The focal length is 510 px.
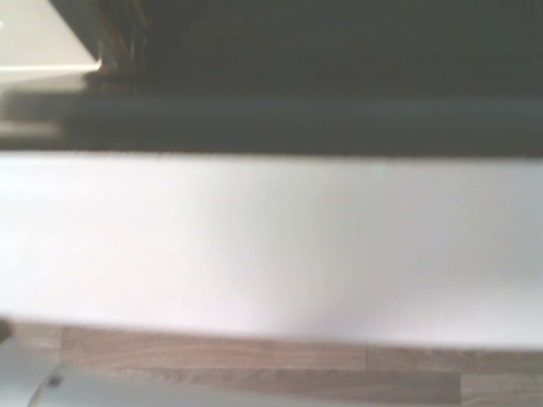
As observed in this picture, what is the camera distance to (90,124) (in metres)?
0.483

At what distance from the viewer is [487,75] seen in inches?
19.48

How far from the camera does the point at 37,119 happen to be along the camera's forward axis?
0.487 meters

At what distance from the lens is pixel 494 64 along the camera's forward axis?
501 mm

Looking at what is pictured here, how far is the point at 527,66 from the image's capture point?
0.502 meters

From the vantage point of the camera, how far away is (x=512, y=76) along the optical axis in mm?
495
